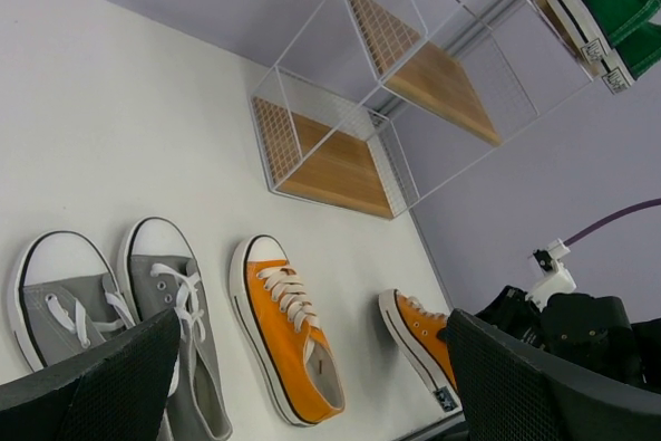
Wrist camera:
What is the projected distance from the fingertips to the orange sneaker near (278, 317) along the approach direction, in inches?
Approx. 8.2 in.
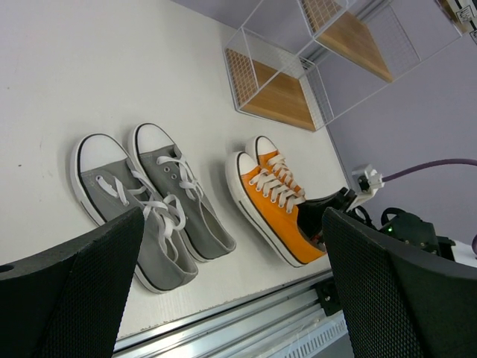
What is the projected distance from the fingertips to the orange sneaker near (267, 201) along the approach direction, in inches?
Approx. 8.8 in.
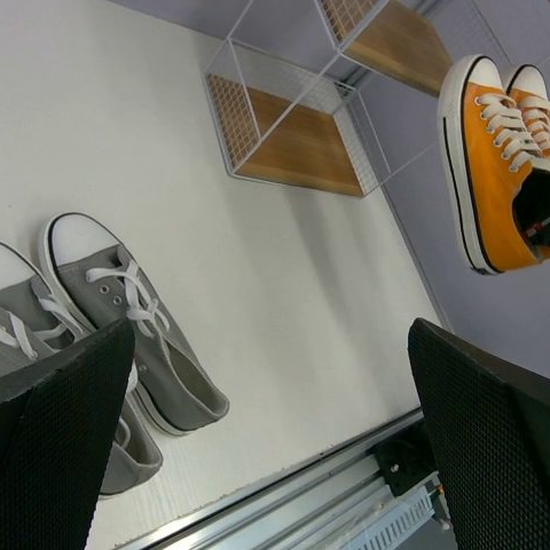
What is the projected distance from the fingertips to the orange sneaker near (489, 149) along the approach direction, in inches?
Approx. 12.5 in.
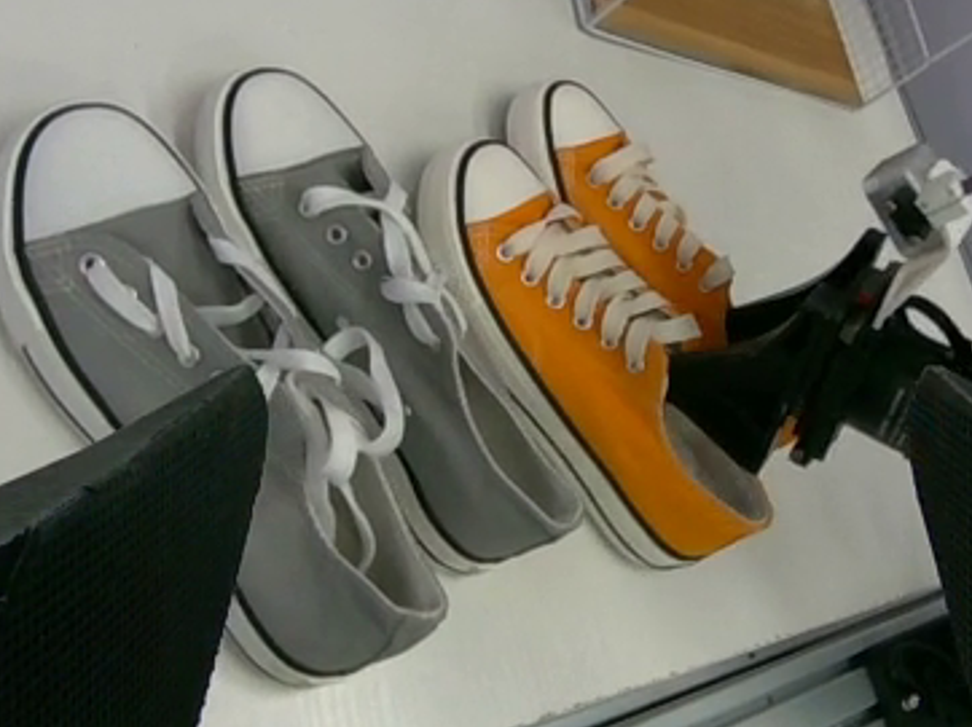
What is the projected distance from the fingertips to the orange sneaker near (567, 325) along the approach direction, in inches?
Approx. 9.0 in.
